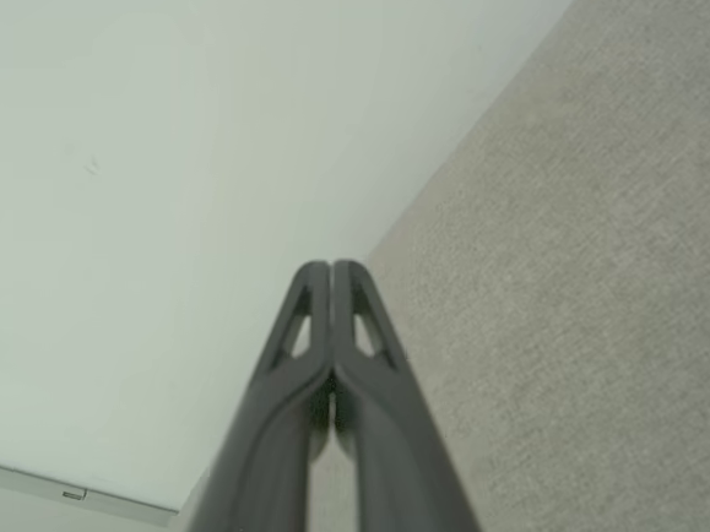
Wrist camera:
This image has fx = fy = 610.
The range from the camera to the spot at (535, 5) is 0.55 m.
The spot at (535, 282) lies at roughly 0.28 m from the camera.
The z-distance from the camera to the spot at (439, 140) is 0.62 m.
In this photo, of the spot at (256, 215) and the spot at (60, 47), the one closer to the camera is the spot at (60, 47).
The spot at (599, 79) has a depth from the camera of 0.30 m.
